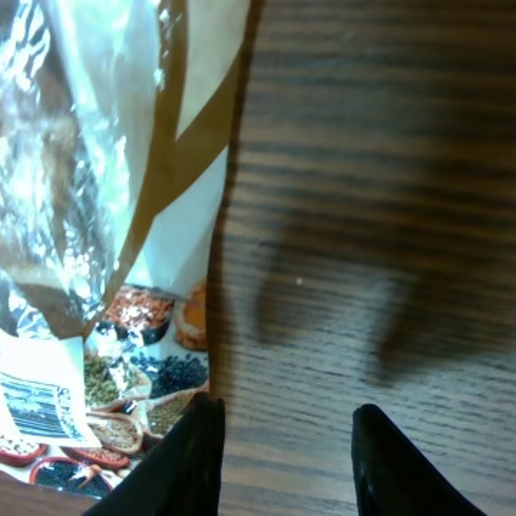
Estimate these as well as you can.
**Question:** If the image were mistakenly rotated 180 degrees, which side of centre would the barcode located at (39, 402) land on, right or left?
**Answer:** Right.

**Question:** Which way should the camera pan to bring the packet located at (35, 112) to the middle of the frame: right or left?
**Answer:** Left.

